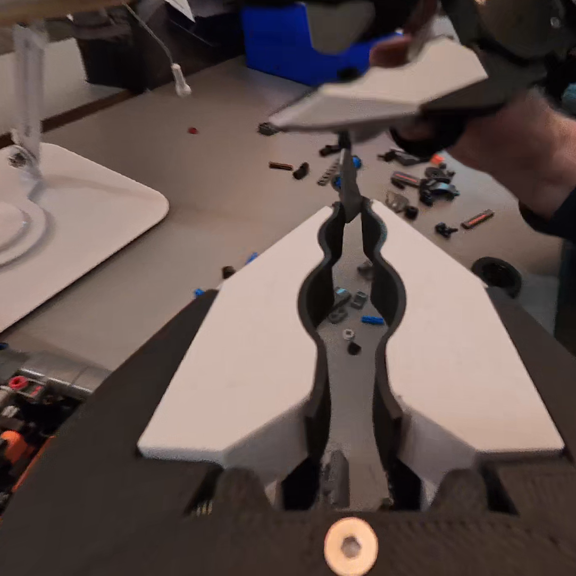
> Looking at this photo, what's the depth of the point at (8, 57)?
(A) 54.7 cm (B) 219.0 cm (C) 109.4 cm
A
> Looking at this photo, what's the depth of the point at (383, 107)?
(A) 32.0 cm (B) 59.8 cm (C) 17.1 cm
C
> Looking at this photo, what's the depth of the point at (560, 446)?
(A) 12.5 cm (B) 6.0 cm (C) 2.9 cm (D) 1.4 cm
B
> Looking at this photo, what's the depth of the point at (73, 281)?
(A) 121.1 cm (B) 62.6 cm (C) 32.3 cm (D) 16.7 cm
C
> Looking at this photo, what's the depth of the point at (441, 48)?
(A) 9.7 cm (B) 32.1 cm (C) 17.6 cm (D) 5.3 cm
C
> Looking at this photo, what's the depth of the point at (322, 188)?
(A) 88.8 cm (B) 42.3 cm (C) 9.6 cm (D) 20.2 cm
B
